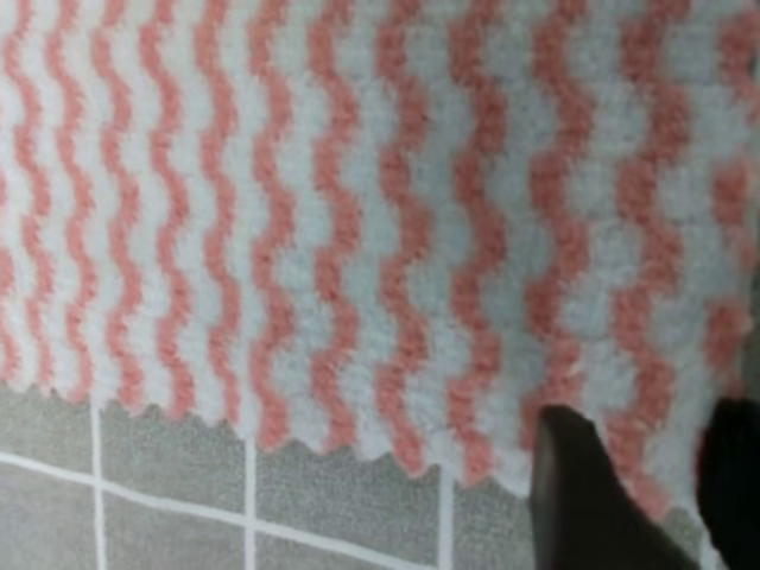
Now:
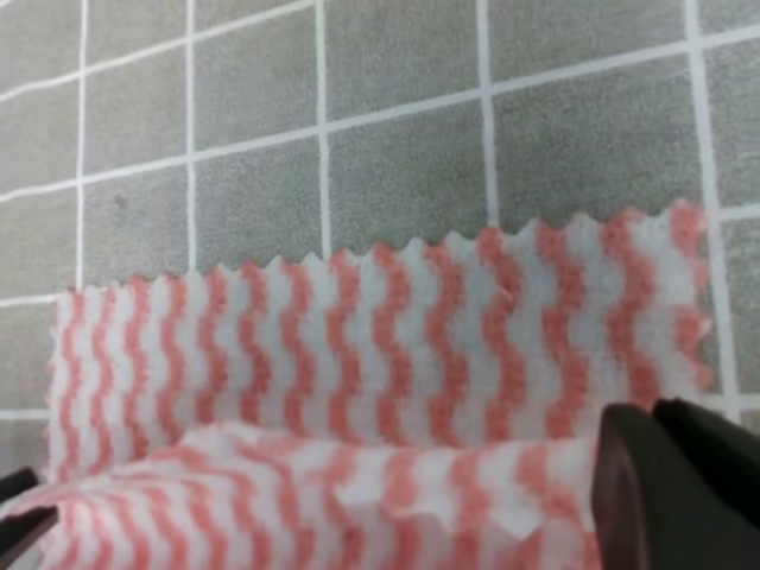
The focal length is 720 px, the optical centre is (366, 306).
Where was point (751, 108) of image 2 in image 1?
out of view
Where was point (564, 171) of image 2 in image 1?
out of view
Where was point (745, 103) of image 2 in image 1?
out of view
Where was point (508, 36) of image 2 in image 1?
out of view
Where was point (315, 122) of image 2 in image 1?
out of view
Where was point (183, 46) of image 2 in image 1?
out of view
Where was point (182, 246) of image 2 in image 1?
out of view
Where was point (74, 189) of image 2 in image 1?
out of view
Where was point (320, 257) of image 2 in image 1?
out of view
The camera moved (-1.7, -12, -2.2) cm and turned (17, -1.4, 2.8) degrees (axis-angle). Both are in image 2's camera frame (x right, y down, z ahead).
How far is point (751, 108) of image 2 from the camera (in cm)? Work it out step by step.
Same point in image 1: out of view, so can't triangulate
Estimated depth ~ 15.4 cm
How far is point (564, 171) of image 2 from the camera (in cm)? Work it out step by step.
Same point in image 1: out of view, so can't triangulate
Estimated depth ~ 17.1 cm
